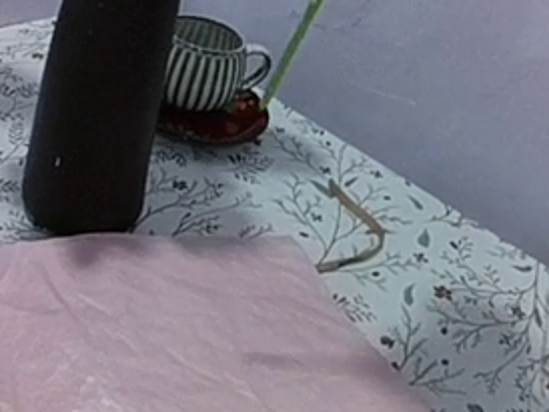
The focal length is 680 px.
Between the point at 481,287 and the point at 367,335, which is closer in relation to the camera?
the point at 367,335

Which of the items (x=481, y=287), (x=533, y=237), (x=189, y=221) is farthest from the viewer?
(x=533, y=237)

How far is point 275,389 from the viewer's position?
439mm

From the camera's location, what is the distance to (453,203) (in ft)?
2.537

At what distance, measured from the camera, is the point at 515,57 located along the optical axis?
67.4 centimetres

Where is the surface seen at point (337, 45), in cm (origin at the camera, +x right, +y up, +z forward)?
(7.3, 19.1, 79.1)

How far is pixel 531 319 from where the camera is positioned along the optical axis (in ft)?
1.923

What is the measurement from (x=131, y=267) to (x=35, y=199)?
3.47 inches

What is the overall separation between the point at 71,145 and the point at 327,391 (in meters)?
0.239

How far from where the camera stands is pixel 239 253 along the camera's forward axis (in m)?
0.542

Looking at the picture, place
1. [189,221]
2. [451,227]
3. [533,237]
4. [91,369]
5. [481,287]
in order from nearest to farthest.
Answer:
[91,369] → [189,221] → [481,287] → [451,227] → [533,237]

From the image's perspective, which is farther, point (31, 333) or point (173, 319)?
point (173, 319)

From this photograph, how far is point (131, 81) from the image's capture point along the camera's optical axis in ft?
1.437

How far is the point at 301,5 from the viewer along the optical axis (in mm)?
800

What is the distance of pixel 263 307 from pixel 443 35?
1.268ft

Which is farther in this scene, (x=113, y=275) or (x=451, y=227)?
(x=451, y=227)

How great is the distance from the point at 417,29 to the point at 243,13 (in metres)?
0.243

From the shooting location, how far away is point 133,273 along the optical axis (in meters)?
0.478

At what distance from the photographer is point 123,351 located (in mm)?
424

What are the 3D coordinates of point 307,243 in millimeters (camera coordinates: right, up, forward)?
(28, -32, 584)

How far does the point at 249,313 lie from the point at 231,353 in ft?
0.145

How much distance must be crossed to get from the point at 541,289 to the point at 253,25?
0.481 metres

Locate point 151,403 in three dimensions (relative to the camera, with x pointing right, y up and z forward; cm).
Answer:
(-7.6, -11.9, 40.0)
